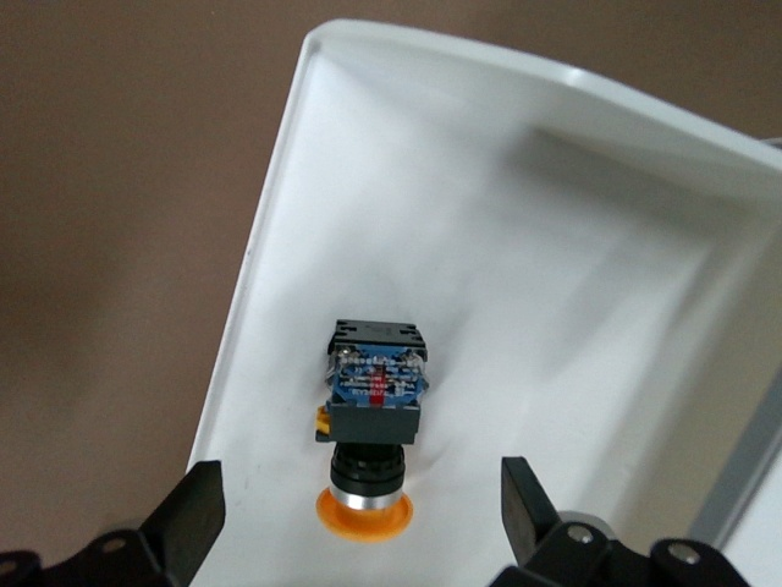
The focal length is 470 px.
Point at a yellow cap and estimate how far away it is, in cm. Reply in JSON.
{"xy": [354, 525], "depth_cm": 19.3}
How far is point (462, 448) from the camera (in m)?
0.216
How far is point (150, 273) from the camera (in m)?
0.399
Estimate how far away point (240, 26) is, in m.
0.356
